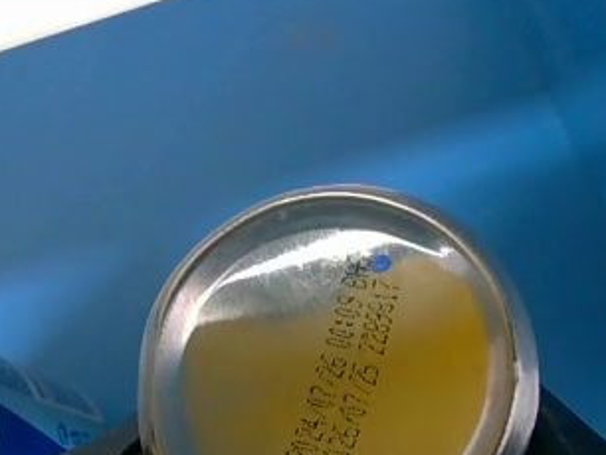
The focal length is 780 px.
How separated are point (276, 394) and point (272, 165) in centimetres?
16.2

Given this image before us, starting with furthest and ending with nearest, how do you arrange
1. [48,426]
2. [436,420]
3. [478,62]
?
[478,62], [48,426], [436,420]

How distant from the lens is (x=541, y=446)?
103mm

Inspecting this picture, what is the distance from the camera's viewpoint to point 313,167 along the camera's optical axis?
0.839ft

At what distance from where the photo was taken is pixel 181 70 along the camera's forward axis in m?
0.280

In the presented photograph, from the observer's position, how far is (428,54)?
0.264m

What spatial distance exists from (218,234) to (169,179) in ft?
0.519

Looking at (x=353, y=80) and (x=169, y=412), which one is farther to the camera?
(x=353, y=80)

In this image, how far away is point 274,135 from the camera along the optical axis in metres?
0.263

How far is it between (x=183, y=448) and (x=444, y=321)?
0.125ft

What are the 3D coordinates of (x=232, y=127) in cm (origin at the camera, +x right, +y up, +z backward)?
(-2.3, 3.3, -26.7)

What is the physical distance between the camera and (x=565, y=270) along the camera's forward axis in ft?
0.745

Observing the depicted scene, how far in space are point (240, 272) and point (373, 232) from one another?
0.019 metres

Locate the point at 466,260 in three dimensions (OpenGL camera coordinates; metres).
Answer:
(0.022, -0.004, -0.104)

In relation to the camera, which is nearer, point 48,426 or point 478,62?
point 48,426

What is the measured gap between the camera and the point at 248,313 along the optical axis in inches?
4.21

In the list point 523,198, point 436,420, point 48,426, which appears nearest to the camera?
point 436,420

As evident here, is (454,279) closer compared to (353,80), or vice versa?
(454,279)

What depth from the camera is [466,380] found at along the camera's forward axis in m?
0.099

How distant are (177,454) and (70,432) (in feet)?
0.398

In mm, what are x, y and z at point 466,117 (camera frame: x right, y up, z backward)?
(53, 36, -253)

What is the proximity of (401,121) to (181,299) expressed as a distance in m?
0.163

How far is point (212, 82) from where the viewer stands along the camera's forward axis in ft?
0.905
